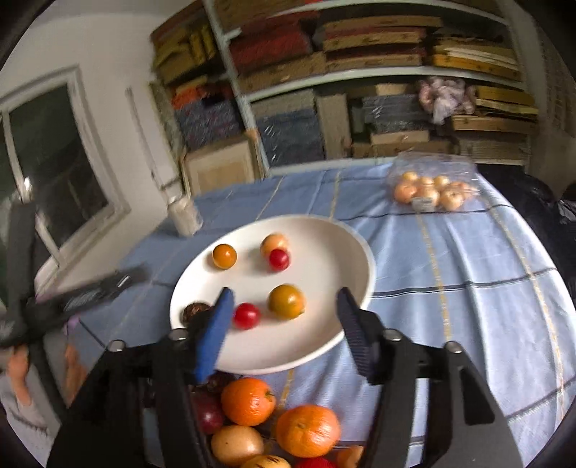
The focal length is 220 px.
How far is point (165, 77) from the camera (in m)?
1.154
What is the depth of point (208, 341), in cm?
7.7
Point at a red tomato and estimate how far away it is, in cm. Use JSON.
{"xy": [246, 316], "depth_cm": 21.6}
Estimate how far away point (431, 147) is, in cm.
97.1
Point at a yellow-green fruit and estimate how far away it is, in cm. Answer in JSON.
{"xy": [287, 302], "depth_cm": 21.2}
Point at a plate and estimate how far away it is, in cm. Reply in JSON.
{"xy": [324, 252], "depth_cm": 30.1}
